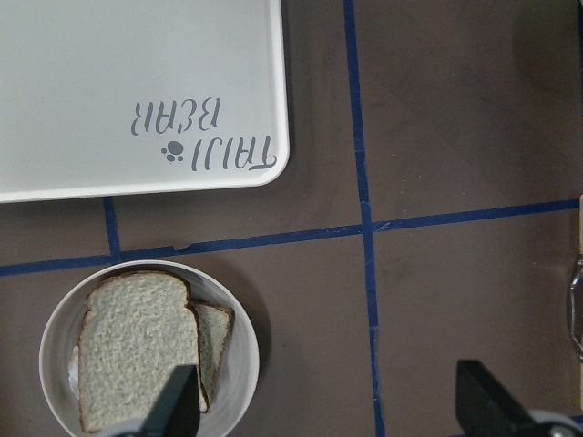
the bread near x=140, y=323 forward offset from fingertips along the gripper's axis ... 215 millimetres
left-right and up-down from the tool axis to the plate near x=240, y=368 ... left: 66 millimetres, down: 120 millimetres
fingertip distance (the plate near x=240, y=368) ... 285 millimetres
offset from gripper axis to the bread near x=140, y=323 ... left: 150 millimetres, down: 61 millimetres
